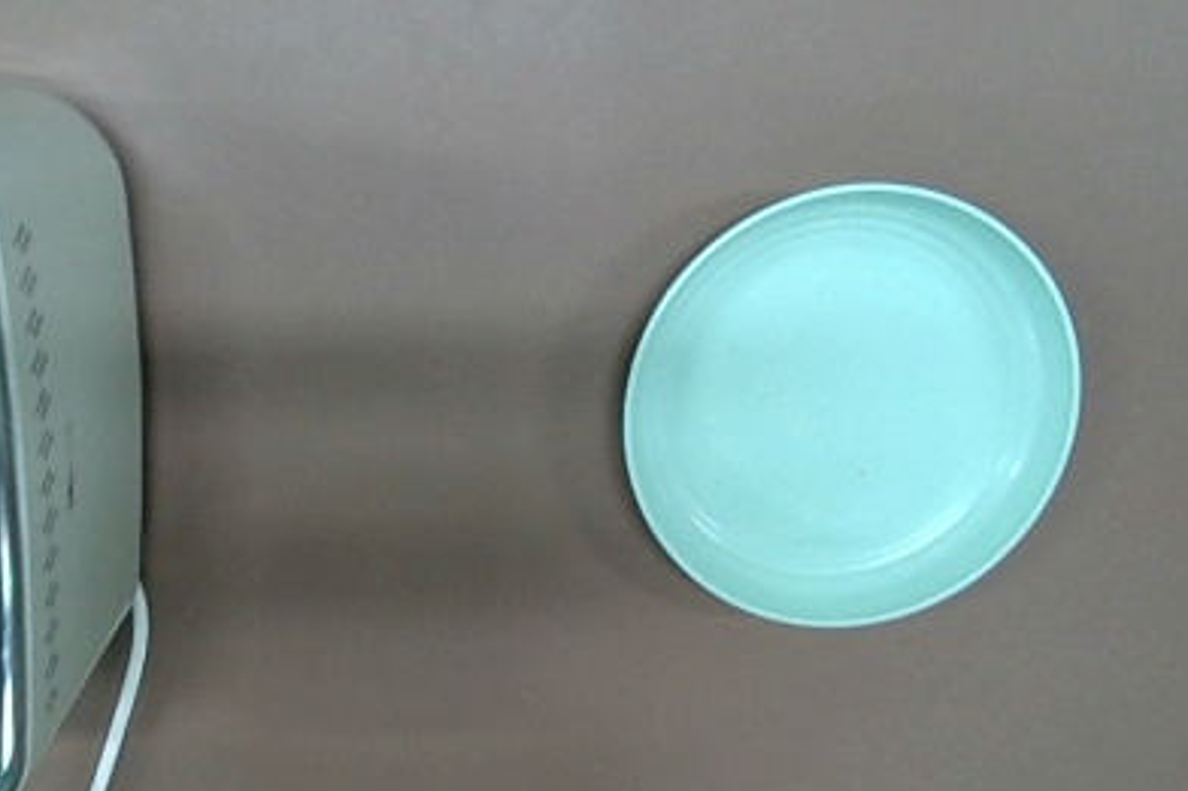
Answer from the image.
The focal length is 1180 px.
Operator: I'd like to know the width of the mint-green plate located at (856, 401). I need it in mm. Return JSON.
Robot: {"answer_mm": 202}
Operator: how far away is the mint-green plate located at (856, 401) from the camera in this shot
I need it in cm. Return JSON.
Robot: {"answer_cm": 52.5}
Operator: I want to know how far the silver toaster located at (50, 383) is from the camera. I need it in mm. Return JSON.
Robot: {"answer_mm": 387}
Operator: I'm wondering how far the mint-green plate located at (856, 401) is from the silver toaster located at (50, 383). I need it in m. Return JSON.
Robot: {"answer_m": 0.345}
